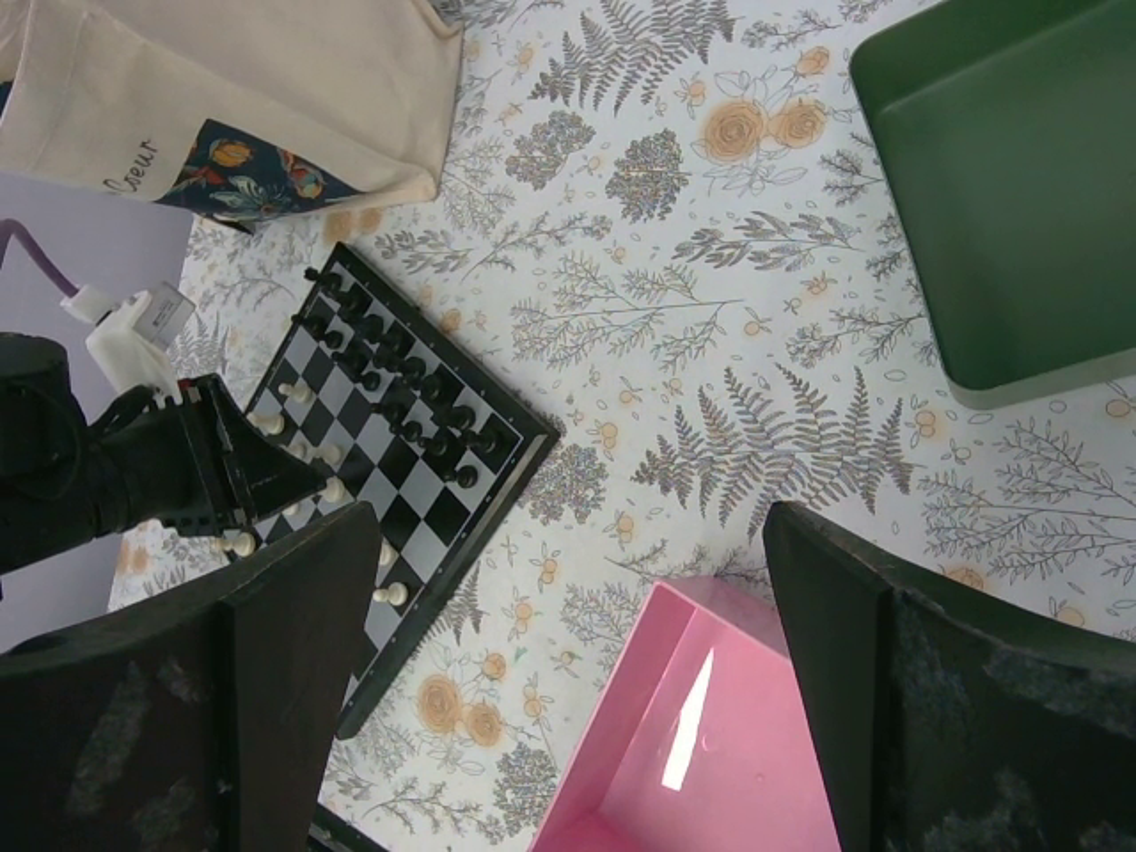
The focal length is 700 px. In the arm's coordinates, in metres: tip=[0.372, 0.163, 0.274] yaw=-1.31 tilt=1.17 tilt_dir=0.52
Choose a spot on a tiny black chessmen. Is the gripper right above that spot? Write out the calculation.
Tiny black chessmen: pixel (373, 398)
Where the gripper would land: (831, 561)
Gap right in the picture ≈ -0.321 m
Gap up in the picture ≈ 0.133 m
Picture right, in the arm's axes = (cos(yaw), sin(yaw)) = (cos(-1.31), sin(-1.31)) = (0.258, -0.966)
Picture up, in the arm's axes = (-sin(yaw), cos(yaw)) = (0.966, 0.258)
Move = gap right · picture right + gap up · picture up = -0.321 · (0.258, -0.966) + 0.133 · (0.966, 0.258) = (0.046, 0.344) m
Goal = tip + move = (0.372, 0.163) + (0.046, 0.344) = (0.418, 0.507) m
Distance to move = √(0.046² + 0.344²) = 0.347 m
Lined up (within 0.02 m)? 0.347 ≥ 0.02, so no
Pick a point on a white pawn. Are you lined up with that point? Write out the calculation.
White pawn: pixel (396, 593)
Where the gripper would land: (831, 561)
Gap right in the picture ≈ -0.293 m
Gap up in the picture ≈ -0.014 m
Picture right, in the arm's axes = (cos(yaw), sin(yaw)) = (cos(-1.31), sin(-1.31)) = (0.258, -0.966)
Picture up, in the arm's axes = (-sin(yaw), cos(yaw)) = (0.966, 0.258)
Move = gap right · picture right + gap up · picture up = -0.293 · (0.258, -0.966) + (-0.014) · (0.966, 0.258) = (-0.089, 0.279) m
Goal = tip + move = (0.372, 0.163) + (-0.089, 0.279) = (0.283, 0.442) m
Distance to move = √((-0.089)² + 0.279²) = 0.293 m
Lined up (within 0.02 m)? 0.293 ≥ 0.02, so no
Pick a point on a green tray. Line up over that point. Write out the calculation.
Green tray: pixel (1000, 102)
Where the gripper would land: (831, 561)
Gap right in the picture ≈ 0.107 m
Gap up in the picture ≈ 0.225 m
Picture right, in the arm's axes = (cos(yaw), sin(yaw)) = (cos(-1.31), sin(-1.31)) = (0.258, -0.966)
Picture up, in the arm's axes = (-sin(yaw), cos(yaw)) = (0.966, 0.258)
Move = gap right · picture right + gap up · picture up = 0.107 · (0.258, -0.966) + 0.225 · (0.966, 0.258) = (0.245, -0.045) m
Goal = tip + move = (0.372, 0.163) + (0.245, -0.045) = (0.617, 0.118) m
Distance to move = √(0.245² + (-0.045)²) = 0.249 m
Lined up before the move (within 0.02 m)? 0.249 ≥ 0.02, so no
